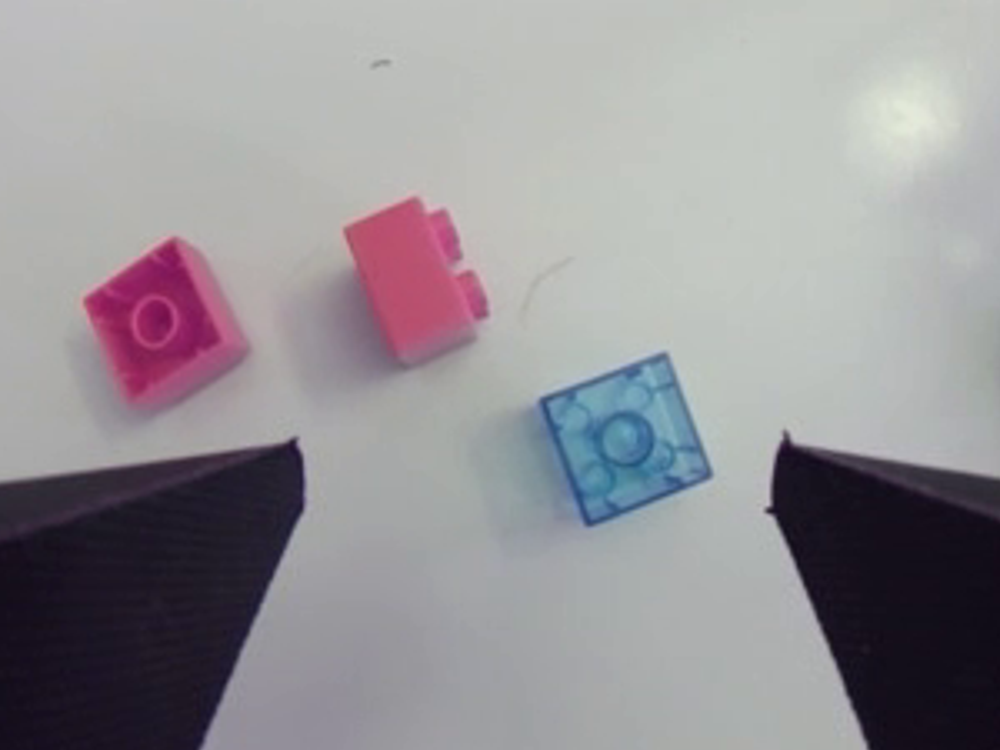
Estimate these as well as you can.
In reality, the small translucent blue brick @ column 615, row 418 is 0.03 m wide.
The z-distance from the camera to the small red plastic brick @ column 155, row 308 is 0.17 m.
Seen from the camera, the small translucent blue brick @ column 615, row 418 lies at a depth of 0.17 m.
